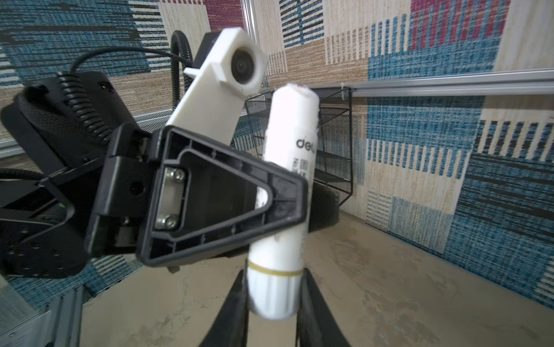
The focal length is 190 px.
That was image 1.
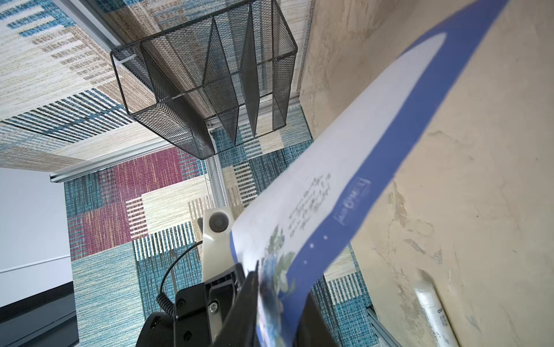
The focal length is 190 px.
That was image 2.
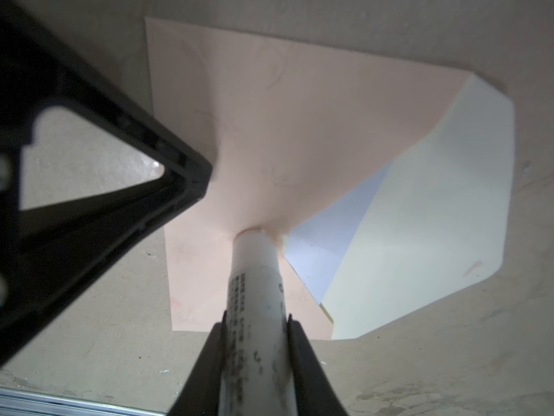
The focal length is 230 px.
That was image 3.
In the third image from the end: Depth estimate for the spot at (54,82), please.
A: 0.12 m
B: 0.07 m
A

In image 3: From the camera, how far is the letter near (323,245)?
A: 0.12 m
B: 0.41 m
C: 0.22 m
A

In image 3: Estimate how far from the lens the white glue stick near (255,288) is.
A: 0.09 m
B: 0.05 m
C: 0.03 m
A

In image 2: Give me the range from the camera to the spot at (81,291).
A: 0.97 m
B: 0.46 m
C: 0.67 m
C

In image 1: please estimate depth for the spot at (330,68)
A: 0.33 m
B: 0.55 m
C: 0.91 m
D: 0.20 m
B

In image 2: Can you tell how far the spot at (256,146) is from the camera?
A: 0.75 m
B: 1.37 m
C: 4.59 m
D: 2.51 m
A

